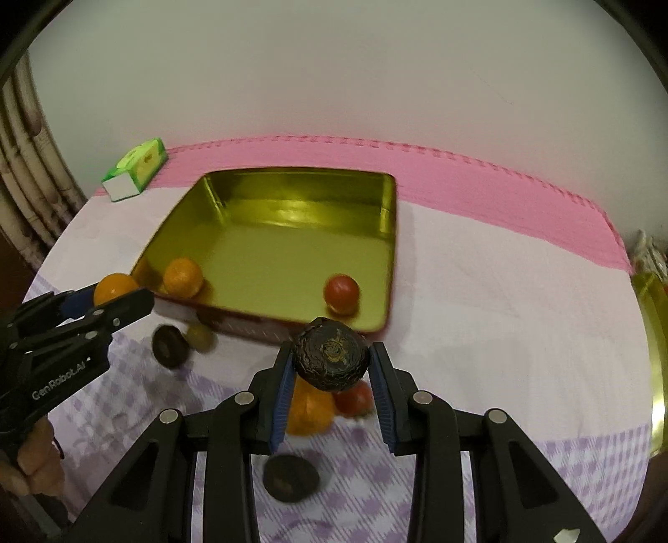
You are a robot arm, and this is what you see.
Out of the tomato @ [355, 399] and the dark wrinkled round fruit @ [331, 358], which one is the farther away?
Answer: The tomato is further.
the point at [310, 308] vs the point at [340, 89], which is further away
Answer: Probably the point at [340, 89].
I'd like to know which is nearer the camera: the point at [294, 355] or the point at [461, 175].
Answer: Should be the point at [294, 355].
